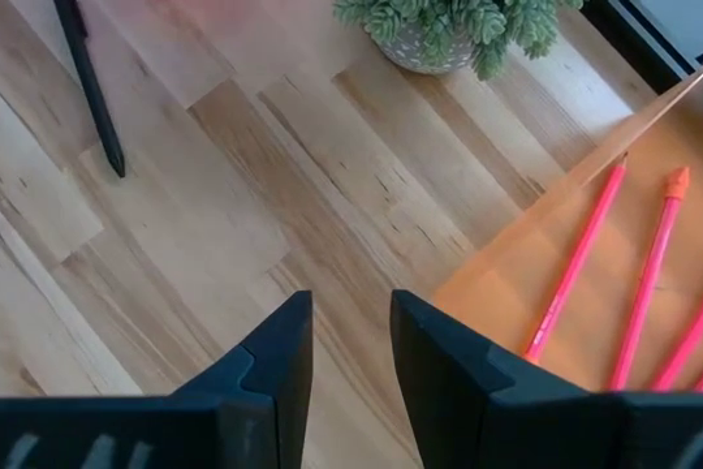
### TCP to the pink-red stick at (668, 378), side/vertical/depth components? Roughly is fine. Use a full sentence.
To bring the fingertips to the pink-red stick at (668, 378), the gripper must move 22 centimetres to the right, 13 centimetres down and 13 centimetres forward.

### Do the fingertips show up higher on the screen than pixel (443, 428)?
Yes.

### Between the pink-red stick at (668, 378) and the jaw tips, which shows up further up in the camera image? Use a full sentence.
In the camera image, the jaw tips appear further up.

